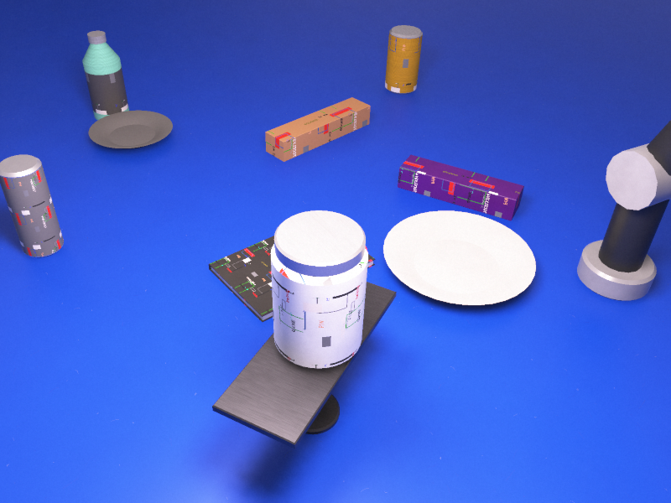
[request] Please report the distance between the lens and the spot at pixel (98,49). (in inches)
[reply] approximately 44.2 inches
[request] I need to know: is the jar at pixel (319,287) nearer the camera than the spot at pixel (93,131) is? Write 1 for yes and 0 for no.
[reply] 1
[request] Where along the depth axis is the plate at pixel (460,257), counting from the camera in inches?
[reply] approximately 35.4 inches
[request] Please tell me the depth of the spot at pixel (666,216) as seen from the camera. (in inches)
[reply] approximately 39.5 inches
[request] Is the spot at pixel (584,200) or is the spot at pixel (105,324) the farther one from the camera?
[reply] the spot at pixel (584,200)
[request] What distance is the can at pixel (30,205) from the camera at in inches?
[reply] approximately 32.4 inches
